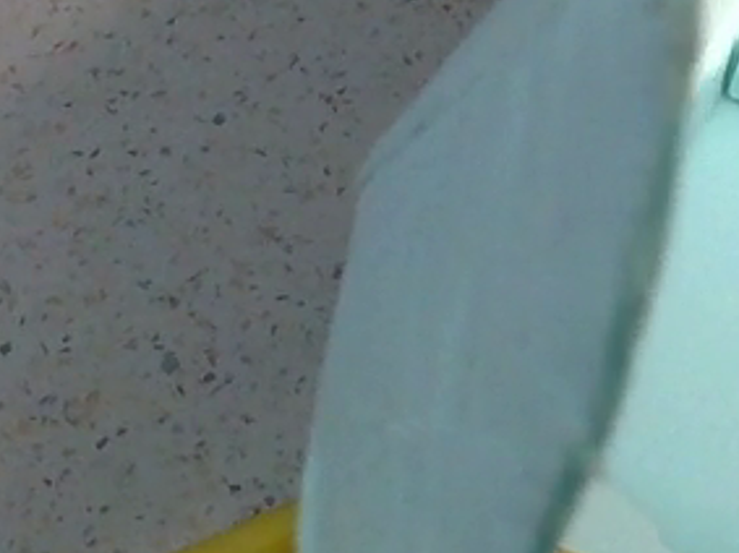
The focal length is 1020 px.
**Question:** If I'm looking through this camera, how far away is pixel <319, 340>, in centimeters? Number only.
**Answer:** 23.1

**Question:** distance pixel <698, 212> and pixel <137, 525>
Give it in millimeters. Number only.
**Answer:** 142

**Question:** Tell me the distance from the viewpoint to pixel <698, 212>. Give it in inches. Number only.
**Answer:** 9.1

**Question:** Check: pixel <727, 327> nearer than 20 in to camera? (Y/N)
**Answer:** Y

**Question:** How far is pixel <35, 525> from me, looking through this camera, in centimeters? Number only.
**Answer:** 22.0

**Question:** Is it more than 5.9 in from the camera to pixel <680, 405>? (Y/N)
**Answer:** Y

